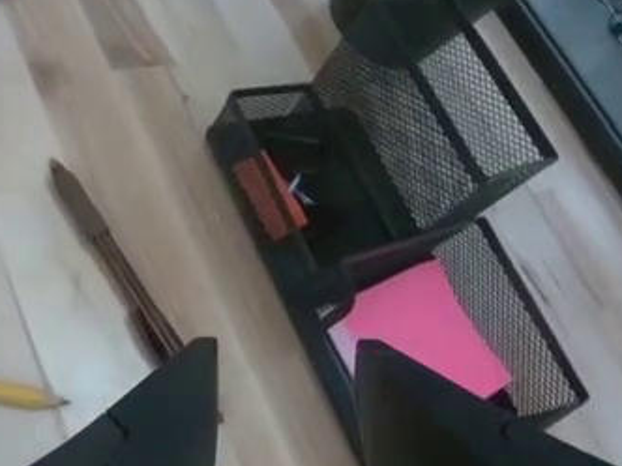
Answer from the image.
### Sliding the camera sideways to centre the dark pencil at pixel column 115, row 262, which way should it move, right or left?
left

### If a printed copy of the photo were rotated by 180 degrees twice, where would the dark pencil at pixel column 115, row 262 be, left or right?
left

